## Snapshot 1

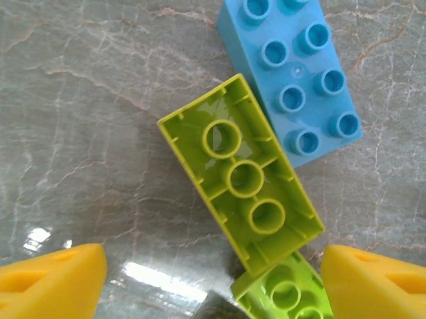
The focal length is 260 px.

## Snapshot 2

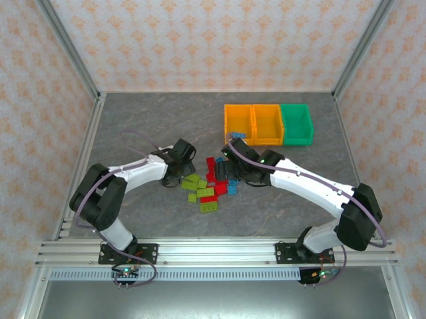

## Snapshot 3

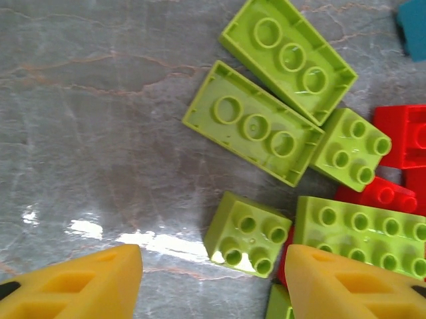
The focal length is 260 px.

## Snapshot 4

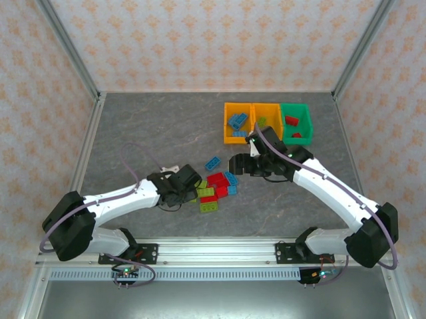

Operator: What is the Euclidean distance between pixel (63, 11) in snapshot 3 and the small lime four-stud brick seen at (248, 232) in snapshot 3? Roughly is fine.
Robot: Roughly 13cm in a straight line.
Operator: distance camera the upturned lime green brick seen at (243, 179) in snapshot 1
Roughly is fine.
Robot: It's roughly 10cm from the lens.
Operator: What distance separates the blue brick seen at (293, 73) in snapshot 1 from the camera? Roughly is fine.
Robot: Around 9cm.
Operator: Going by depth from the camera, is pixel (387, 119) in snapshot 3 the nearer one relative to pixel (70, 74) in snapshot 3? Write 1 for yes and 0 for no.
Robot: 0
